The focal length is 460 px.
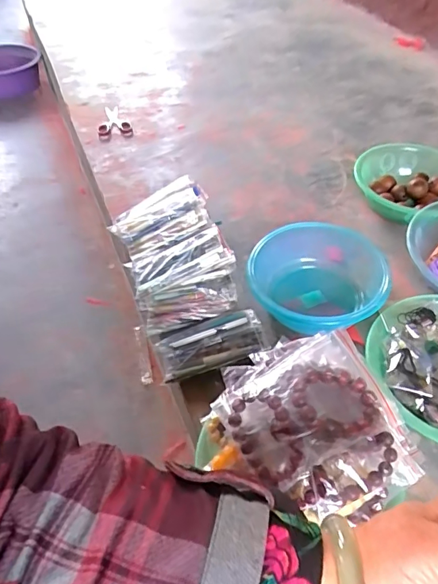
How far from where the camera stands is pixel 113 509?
255 mm

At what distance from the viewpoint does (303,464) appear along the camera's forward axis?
1.428ft

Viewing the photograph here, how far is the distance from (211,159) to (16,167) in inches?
27.86

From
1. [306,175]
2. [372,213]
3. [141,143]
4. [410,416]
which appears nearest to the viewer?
[410,416]

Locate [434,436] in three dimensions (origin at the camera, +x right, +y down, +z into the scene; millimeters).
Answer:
(268, 180, 557)

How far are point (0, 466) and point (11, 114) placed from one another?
1653 mm

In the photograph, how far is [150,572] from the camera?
0.24 m

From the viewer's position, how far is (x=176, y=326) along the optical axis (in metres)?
0.75

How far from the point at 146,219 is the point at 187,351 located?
9.80 inches

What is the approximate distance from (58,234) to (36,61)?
0.90 metres

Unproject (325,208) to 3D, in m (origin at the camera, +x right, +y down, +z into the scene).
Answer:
(0.221, -0.174, 0.936)

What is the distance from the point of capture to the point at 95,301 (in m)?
1.07

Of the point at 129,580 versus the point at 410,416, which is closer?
the point at 129,580

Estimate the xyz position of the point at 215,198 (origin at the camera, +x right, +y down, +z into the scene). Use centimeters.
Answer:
(-0.8, -20.4, 100.0)

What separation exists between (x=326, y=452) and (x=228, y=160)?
83.0cm

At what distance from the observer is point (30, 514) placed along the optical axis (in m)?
0.24

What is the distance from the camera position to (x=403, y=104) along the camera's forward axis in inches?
47.62

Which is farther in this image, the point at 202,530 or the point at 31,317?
the point at 31,317

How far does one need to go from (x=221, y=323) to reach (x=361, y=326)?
231 mm

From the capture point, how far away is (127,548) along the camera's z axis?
0.24 m

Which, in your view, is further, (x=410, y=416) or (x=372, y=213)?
(x=372, y=213)

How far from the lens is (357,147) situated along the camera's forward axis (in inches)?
44.21

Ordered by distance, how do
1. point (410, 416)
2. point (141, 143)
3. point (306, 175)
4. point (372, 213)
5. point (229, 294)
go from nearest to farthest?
point (410, 416) < point (229, 294) < point (372, 213) < point (306, 175) < point (141, 143)
